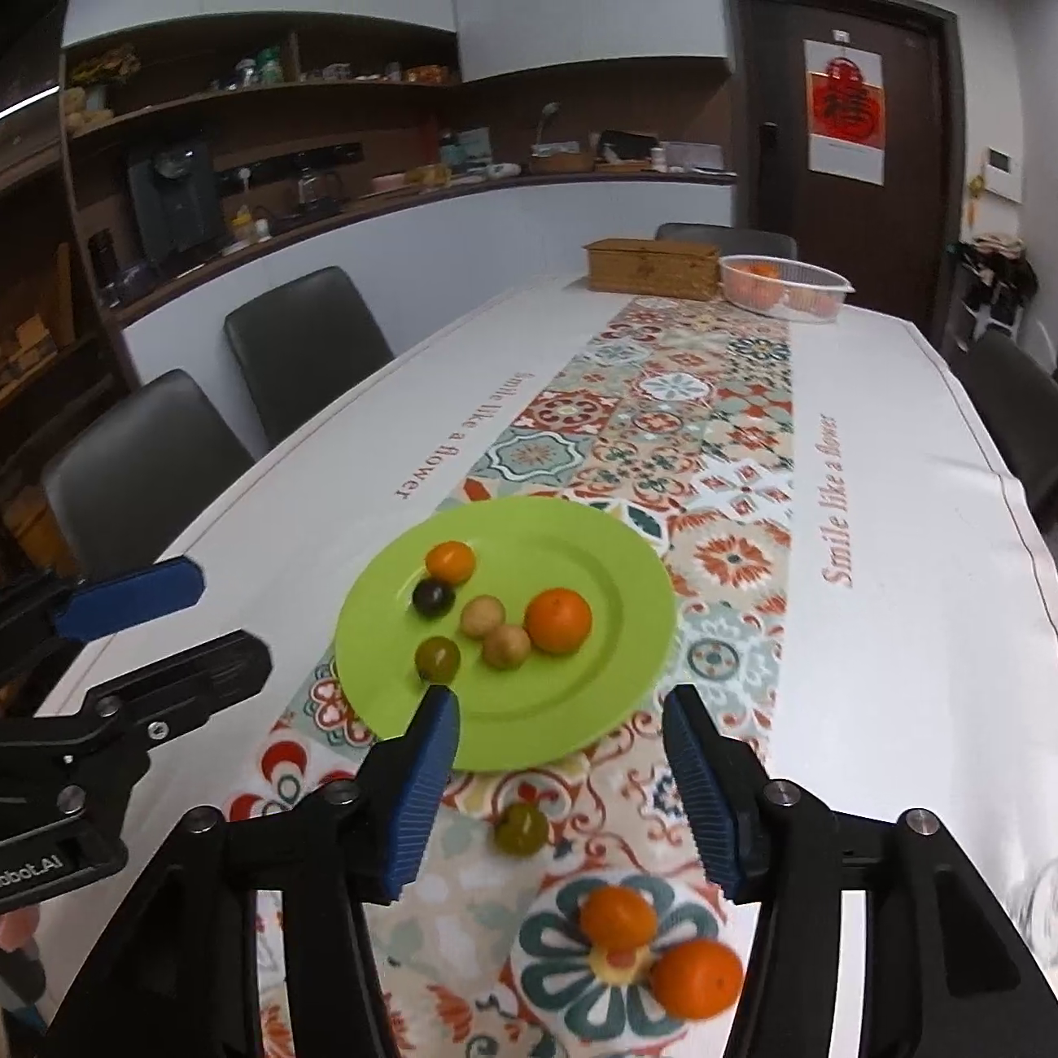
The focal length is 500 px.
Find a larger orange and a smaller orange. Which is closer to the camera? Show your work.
Larger orange: at (560, 618), depth ≈ 28.5 cm
Smaller orange: at (452, 560), depth ≈ 33.1 cm
Compare the depths: 28.5 < 33.1
Closer to the camera: larger orange
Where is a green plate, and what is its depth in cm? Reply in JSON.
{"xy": [551, 706], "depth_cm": 26.9}
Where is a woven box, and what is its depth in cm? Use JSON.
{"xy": [623, 266], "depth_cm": 85.0}
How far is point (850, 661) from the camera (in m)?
0.279
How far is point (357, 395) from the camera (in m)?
0.634
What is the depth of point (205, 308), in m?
0.750
